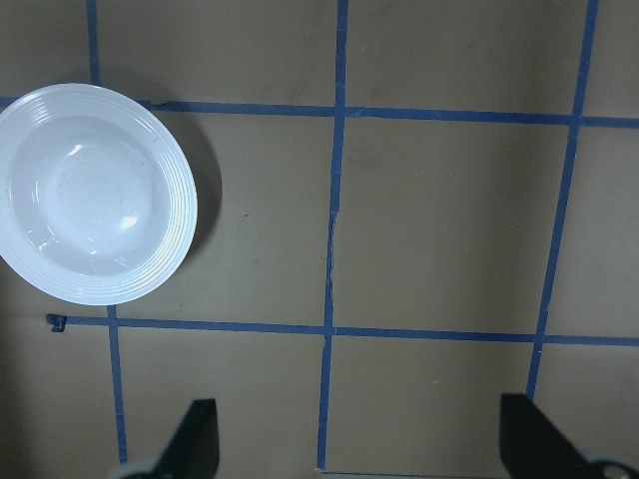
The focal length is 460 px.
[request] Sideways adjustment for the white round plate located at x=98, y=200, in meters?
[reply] left by 0.25
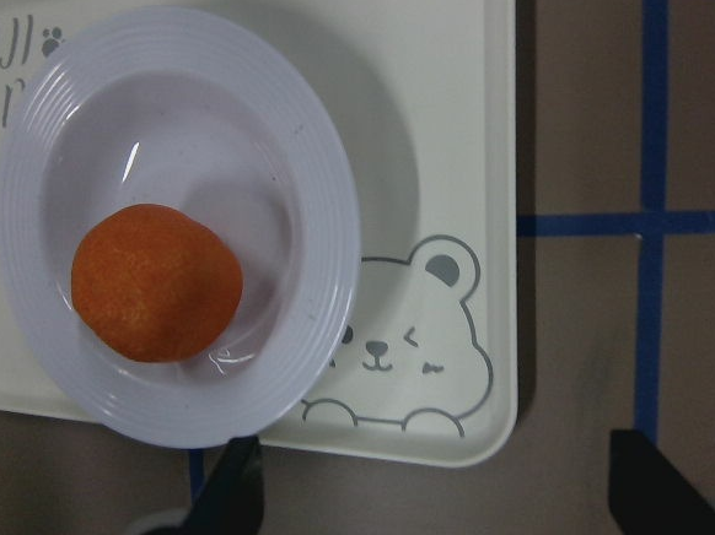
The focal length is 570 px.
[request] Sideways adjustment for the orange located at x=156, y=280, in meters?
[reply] left by 0.11
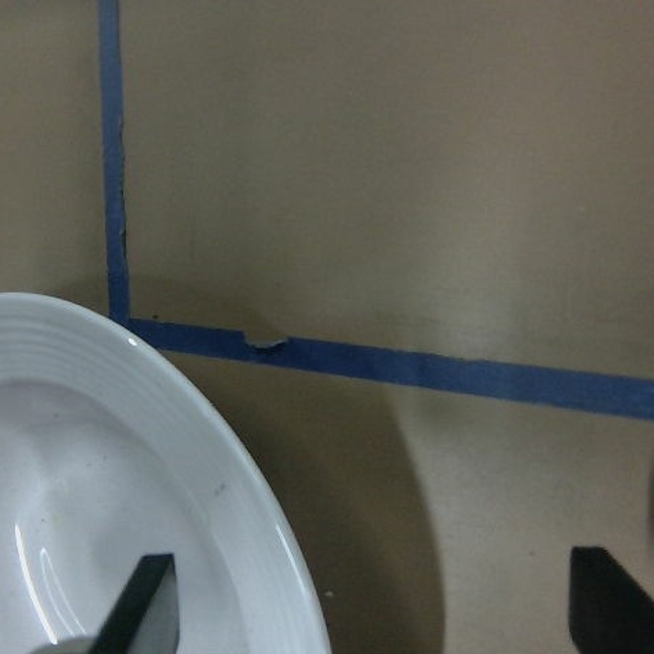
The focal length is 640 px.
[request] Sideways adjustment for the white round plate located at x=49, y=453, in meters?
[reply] left by 0.12
